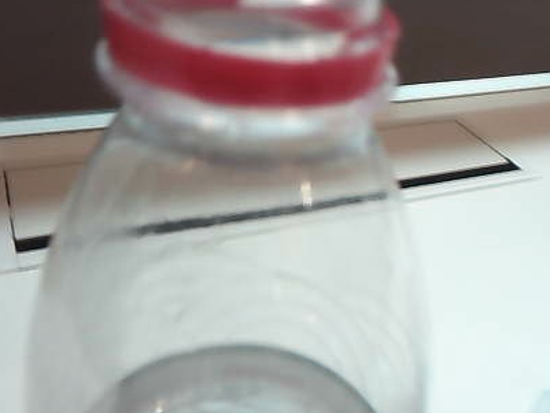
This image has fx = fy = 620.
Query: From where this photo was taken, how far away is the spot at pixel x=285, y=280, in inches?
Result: That's 13.8 inches.
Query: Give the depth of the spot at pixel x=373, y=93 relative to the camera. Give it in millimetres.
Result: I'd estimate 547 millimetres.
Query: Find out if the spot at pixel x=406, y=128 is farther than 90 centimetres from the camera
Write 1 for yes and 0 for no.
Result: 0
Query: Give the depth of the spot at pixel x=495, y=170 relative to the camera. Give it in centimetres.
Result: The spot at pixel x=495, y=170 sits about 49.4 centimetres away.
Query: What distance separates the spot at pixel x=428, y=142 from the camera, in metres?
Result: About 0.528 metres from the camera.
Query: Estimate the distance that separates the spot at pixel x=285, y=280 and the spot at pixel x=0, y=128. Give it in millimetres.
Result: The distance is about 258 millimetres.
